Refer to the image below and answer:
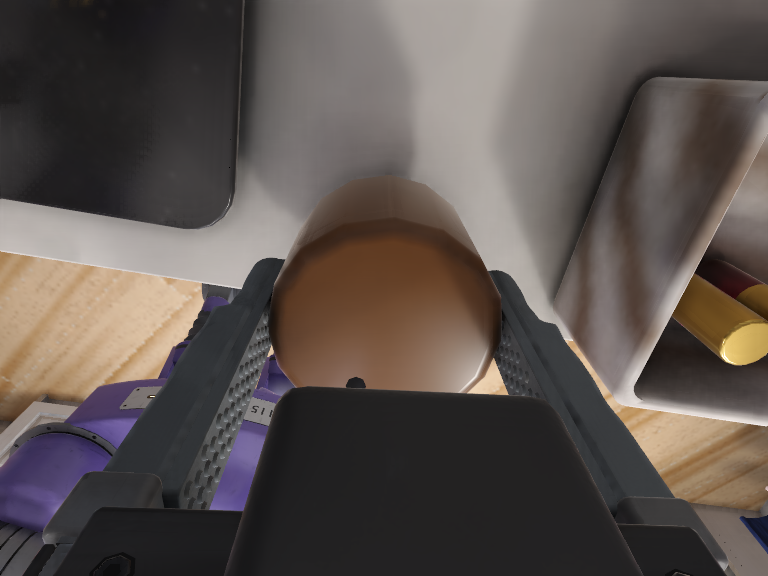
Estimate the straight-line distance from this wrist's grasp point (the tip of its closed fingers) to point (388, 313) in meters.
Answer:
0.040

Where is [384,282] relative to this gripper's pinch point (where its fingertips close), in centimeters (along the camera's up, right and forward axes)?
(0.0, 0.0, -4.4)

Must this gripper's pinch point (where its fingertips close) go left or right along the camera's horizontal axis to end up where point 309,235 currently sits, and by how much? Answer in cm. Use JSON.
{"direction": "left", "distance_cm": 2.2}

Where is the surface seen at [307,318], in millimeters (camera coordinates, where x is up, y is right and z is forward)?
(-9, -22, 130)

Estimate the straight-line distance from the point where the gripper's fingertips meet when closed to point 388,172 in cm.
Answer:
6.1

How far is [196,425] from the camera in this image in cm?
8.7

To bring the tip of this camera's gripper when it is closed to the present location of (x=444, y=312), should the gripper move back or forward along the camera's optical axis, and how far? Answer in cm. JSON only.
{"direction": "back", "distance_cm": 3.9}

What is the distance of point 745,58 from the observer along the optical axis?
18.5 cm

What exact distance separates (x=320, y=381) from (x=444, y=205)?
0.242 ft

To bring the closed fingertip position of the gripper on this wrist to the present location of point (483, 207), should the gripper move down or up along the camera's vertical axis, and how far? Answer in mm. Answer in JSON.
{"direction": "up", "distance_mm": 36}

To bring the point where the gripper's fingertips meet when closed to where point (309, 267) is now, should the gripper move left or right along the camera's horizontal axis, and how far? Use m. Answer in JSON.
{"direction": "left", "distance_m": 0.020}

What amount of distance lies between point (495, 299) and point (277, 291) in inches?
2.43

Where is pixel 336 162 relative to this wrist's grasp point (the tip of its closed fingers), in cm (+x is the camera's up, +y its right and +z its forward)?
(5.4, -2.1, 3.3)

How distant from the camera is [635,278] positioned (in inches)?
6.63

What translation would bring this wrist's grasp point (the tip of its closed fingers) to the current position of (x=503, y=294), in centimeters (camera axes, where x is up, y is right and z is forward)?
(-0.3, 3.9, -2.0)

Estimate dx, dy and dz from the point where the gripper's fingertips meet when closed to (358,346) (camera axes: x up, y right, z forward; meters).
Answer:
(-0.018, -0.008, -0.034)

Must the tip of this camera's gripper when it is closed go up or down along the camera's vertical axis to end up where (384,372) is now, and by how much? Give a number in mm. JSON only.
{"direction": "down", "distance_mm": 27}

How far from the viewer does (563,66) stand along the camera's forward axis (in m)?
0.185

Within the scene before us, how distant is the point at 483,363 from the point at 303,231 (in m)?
0.072

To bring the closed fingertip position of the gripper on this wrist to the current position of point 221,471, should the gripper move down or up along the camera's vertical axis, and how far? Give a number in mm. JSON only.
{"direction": "down", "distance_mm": 39}
